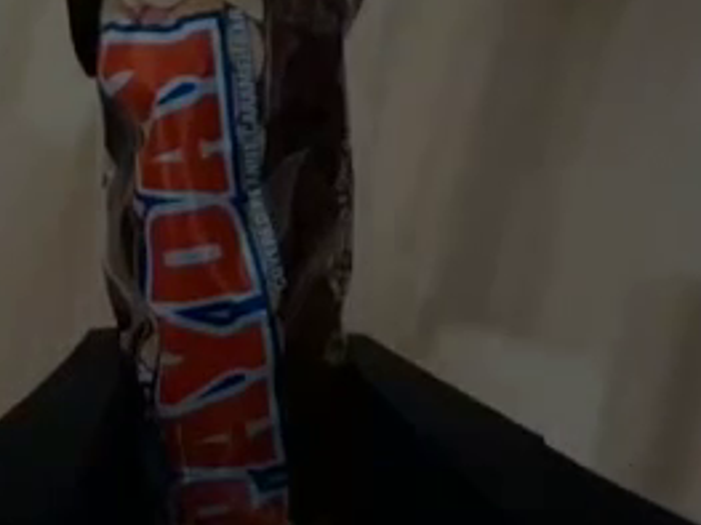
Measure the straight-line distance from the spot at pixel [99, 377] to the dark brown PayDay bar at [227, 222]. 2.3 cm
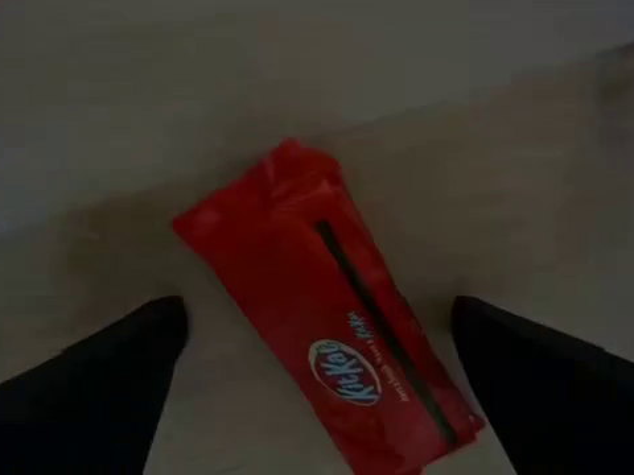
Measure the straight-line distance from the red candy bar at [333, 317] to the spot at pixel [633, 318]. 8.4 cm
